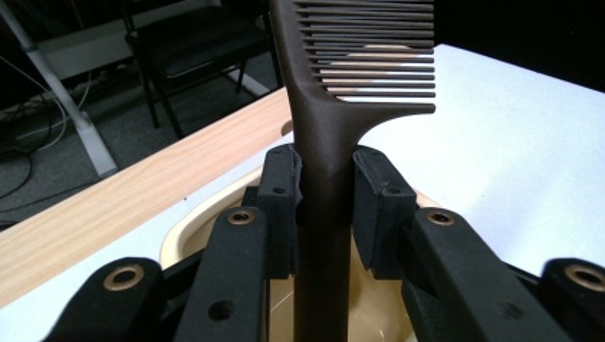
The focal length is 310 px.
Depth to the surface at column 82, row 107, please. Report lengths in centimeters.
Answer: 152.8 cm
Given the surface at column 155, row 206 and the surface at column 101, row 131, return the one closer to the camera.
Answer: The surface at column 155, row 206
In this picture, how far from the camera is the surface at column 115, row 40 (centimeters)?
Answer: 126.7 cm
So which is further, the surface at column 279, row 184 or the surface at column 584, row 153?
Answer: The surface at column 584, row 153
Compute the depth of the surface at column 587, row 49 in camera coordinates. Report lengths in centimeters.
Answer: 72.3 cm
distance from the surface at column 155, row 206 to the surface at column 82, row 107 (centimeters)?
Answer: 161.0 cm
